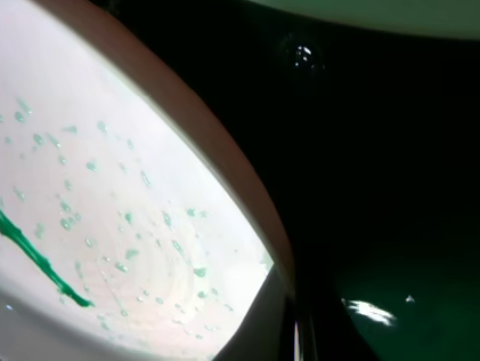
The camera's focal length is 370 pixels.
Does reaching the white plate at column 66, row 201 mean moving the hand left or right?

Left

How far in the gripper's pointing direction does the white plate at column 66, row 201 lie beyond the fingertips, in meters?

Around 0.03 m

